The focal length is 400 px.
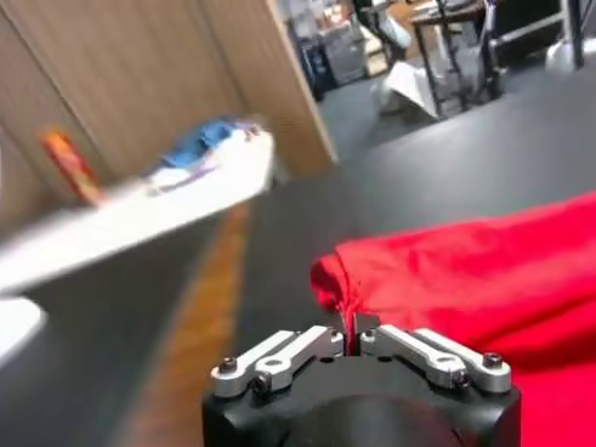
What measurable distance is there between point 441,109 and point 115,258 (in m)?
3.04

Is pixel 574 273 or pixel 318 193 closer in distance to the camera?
pixel 574 273

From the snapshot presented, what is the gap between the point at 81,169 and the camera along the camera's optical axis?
119.0 centimetres

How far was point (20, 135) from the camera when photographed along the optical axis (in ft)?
4.49

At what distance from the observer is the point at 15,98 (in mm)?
1265

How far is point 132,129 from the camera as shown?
1334 millimetres

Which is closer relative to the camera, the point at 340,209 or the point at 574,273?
the point at 574,273

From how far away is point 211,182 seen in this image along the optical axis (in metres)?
0.80

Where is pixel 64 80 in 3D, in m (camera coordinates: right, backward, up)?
(-0.690, -1.242, 0.424)

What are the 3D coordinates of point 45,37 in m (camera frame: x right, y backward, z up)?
(-0.716, -1.195, 0.531)

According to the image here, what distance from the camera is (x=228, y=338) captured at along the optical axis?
13.03 inches

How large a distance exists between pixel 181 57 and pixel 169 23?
0.10 meters

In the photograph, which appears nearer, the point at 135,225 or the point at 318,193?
the point at 318,193

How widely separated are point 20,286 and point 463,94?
7.003 ft

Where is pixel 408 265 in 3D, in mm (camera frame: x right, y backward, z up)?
(77, -270, -29)

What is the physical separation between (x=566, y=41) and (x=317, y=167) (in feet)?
8.17

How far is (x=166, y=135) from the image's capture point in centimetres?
136.4

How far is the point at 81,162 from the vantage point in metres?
1.20

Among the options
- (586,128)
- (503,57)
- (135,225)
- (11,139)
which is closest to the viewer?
(586,128)

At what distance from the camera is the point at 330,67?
20.268ft

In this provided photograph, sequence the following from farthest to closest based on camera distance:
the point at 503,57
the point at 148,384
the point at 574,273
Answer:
the point at 503,57 → the point at 148,384 → the point at 574,273

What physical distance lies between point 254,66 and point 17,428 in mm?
984
